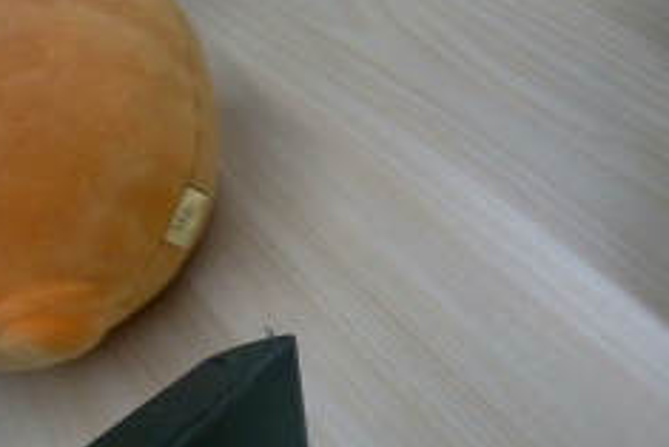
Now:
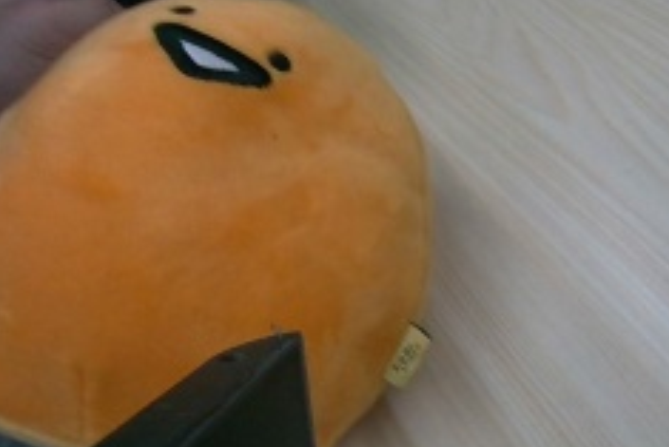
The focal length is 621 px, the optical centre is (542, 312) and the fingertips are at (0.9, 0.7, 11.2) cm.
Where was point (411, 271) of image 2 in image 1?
[180, 133]
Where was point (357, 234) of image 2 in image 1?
[106, 87]
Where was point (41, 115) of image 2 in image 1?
out of view
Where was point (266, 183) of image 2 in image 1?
out of view
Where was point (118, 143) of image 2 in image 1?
out of view
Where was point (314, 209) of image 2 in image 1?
[49, 57]
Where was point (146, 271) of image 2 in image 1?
out of view
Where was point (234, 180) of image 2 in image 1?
out of view
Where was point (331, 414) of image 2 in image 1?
[102, 265]
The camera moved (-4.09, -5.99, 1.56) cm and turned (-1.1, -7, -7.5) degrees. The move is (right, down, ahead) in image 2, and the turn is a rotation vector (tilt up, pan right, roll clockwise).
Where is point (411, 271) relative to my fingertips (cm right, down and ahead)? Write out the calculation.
In image 1: (180, 133)
Lens distortion: small
With the camera's turn undone = (180, 133) rotated by (1.1, 7, 7.5) degrees = (298, 92)
Parallax in y = 92 - 271 = -179 px
Pixels from centre = 92 - 312 = -220 px
Depth = (focal length * move down - pixels from centre * move ahead) / parallax = (621 * (-5.99) - (-220) * 1.56) / (-179) = (-3719.79 - (-343.2)) / (-179) = -3376.59 / (-179) = 18.9 cm
Right of the camera = (x - centre x) * depth / focal length = (411 - 542) * 18.9 / 621 = -4.0 cm
Down from the camera = (y - centre y) * depth / focal length = (271 - 312) * 18.9 / 621 = -1.2 cm
Offset = (right, down, depth) - fingertips = (-4.0, -1.2, 18.9) - (0.9, 0.7, 11.2) = (-4.9, -1.9, 7.7) cm
Between the fingers? no
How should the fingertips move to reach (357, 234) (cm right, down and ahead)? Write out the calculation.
In image 1: (106, 87)
Lens distortion: small
With the camera's turn undone = (106, 87) rotated by (1.1, 7, 7.5) degrees = (239, 43)
Parallax in y = 43 - 234 = -191 px
Pixels from centre = 43 - 312 = -269 px
Depth = (focal length * move down - pixels from centre * move ahead) / parallax = (621 * (-5.99) - (-269) * 1.56) / (-191) = (-3719.79 - (-419.64)) / (-191) = -3300.15 / (-191) = 17.3 cm
Right of the camera = (x - centre x) * depth / focal length = (357 - 542) * 17.3 / 621 = -5.2 cm
Down from the camera = (y - centre y) * depth / focal length = (234 - 312) * 17.3 / 621 = -2.2 cm
Offset = (right, down, depth) - fingertips = (-5.2, -2.2, 17.3) - (0.9, 0.7, 11.2) = (-6.1, -2.9, 6.1) cm
Between the fingers? no
